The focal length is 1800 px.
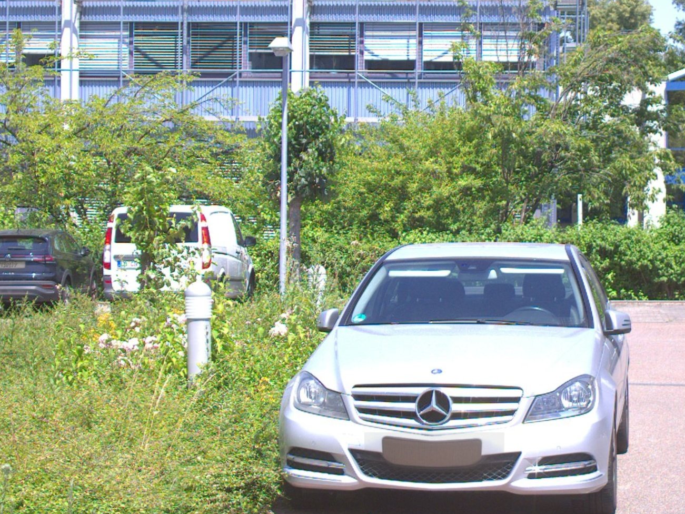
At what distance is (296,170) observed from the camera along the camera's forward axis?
3117 cm

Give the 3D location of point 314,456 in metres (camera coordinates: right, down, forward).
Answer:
(-0.14, 1.02, 9.29)

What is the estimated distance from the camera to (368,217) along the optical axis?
118 feet

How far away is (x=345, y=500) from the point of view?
9656mm

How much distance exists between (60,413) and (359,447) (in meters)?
1.71

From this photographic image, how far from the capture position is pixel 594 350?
9693 millimetres

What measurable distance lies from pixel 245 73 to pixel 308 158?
15.5m

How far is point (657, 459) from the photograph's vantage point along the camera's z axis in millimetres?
12110

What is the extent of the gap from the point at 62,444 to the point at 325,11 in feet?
124

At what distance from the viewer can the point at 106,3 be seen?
46836mm

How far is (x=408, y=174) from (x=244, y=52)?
59.6 ft

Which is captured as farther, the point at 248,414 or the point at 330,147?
the point at 330,147

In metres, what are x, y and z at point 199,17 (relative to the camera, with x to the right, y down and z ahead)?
(-3.66, -6.11, 46.35)

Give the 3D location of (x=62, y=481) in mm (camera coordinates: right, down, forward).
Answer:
(-1204, 960, 7789)

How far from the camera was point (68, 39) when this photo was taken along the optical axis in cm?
4706

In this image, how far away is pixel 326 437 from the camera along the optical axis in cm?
918

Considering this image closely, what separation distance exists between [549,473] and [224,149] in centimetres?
3177

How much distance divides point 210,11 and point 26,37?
16.3 feet

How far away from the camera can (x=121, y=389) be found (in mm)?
10495

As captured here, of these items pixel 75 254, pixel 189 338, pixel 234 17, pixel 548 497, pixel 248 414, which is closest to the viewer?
pixel 548 497

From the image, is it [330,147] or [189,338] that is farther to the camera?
[330,147]

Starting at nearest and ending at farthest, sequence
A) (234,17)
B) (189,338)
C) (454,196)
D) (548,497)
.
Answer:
(548,497) < (189,338) < (454,196) < (234,17)
